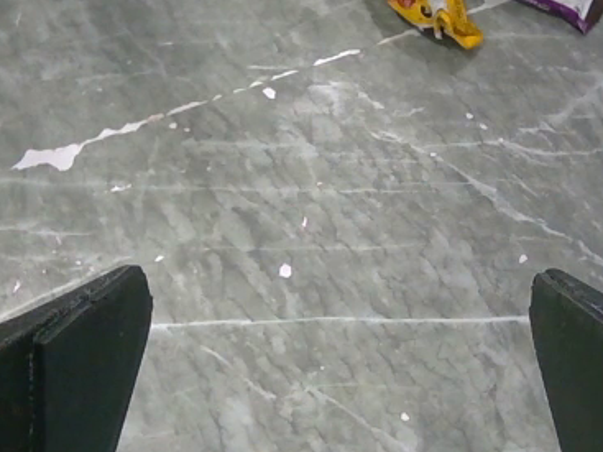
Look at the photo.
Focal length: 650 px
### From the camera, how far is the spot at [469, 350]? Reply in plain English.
Roughly 33.4 cm.

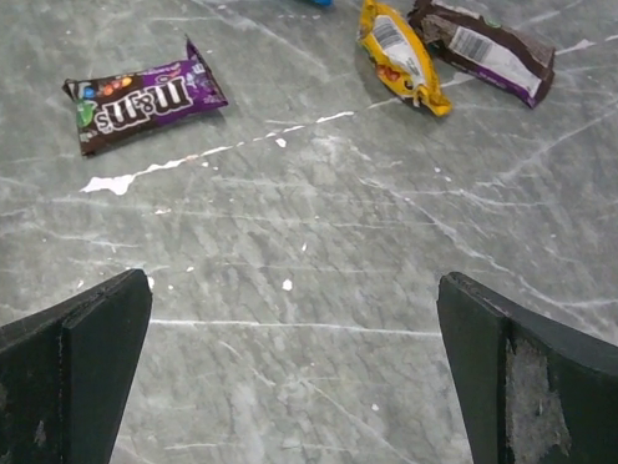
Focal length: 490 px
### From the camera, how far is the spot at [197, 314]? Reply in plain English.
Roughly 33.1 cm.

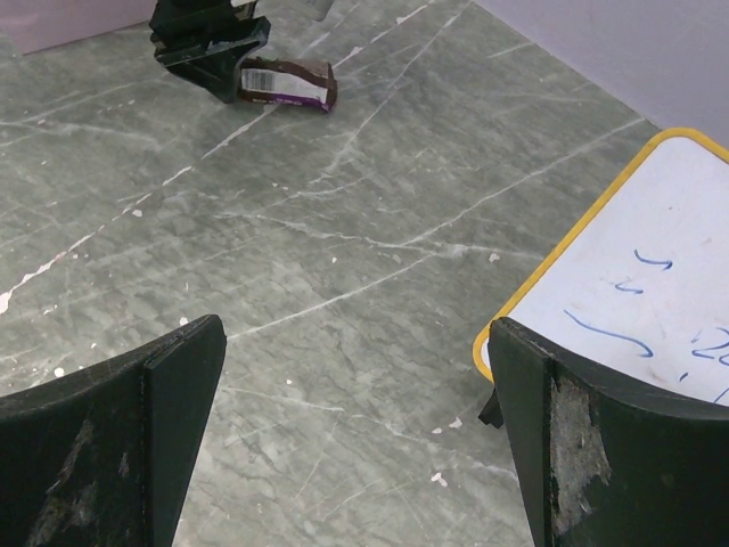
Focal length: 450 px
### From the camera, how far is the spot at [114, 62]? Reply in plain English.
Roughly 45.6 cm.

